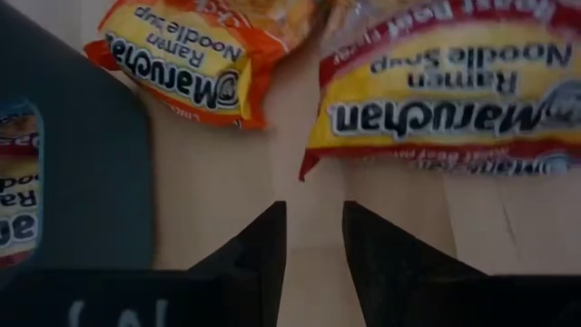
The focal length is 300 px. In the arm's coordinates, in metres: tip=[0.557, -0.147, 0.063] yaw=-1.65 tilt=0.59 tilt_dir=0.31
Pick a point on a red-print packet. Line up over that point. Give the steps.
Red-print packet: at (454, 86)
Spot straight below the gripper: (336, 219)
Offset right in the picture: about 0.052 m
Offset up in the picture: about 0.048 m
Picture right, in the arm's axes = (cos(yaw), sin(yaw)) = (cos(-1.65), sin(-1.65)) = (-0.079, -0.997)
Picture up, in the arm's axes = (-sin(yaw), cos(yaw)) = (0.997, -0.079)
Move = offset right * picture right + offset up * picture up = 0.052 * (-0.079, -0.997) + 0.048 * (0.997, -0.079) = (0.044, -0.056) m
Target = tip + move = (0.557, -0.147) + (0.044, -0.056) = (0.601, -0.203) m
Distance to move = sqrt(0.044^2 + (-0.056)^2) = 0.071 m
Lined up to begin with (within 0.02 m)? 0.071 >= 0.02, so no
